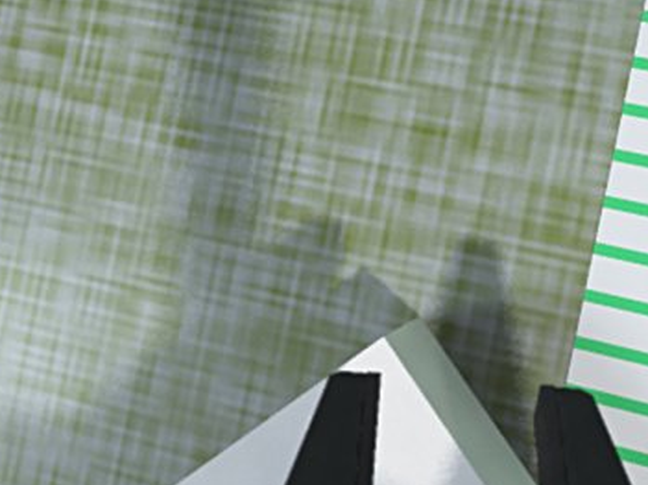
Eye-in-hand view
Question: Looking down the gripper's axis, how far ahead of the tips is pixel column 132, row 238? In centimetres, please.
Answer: 6.8

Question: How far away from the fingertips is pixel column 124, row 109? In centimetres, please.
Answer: 11.1

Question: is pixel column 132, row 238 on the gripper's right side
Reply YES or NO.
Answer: NO

